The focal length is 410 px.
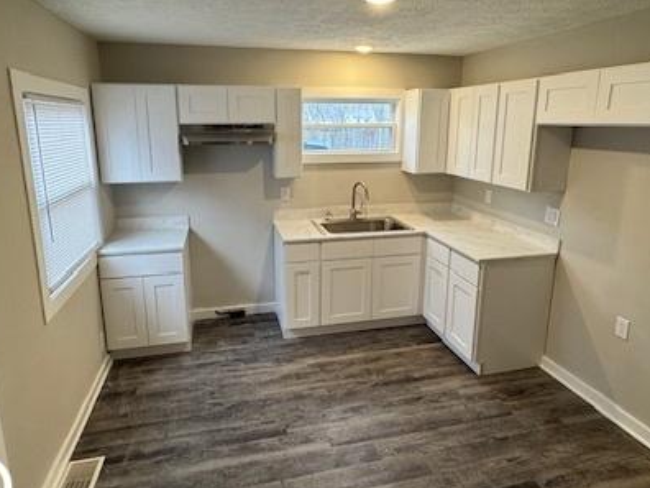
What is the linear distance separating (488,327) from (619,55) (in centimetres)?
195

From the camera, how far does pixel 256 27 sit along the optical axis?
2.67 metres

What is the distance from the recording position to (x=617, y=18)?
240cm

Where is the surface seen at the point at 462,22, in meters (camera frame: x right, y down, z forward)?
(0.88, -1.43, 2.55)

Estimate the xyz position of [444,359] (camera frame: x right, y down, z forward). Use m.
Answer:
(0.94, 0.89, 3.38)

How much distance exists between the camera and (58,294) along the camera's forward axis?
7.50 feet

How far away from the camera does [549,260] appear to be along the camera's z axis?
3.05m

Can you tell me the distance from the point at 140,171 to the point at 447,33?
8.42ft

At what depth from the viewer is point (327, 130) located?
3848 millimetres

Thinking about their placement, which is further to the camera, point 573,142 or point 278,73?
point 278,73

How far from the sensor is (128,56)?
3.27 meters

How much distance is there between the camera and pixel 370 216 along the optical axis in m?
4.06

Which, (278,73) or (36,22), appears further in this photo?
(278,73)

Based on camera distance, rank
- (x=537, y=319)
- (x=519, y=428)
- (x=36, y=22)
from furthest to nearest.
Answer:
(x=537, y=319) → (x=519, y=428) → (x=36, y=22)

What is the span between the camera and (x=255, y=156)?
3.67 meters

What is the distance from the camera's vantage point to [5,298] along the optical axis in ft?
5.83

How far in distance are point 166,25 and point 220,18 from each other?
17.7 inches

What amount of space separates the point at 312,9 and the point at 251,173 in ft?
5.70

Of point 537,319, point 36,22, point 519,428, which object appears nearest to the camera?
point 36,22

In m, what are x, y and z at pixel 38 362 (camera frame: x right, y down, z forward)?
(-1.41, 0.57, 2.07)

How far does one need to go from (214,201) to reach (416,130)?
6.40ft

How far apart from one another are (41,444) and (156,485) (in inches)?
23.5

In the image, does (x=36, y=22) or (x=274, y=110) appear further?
(x=274, y=110)
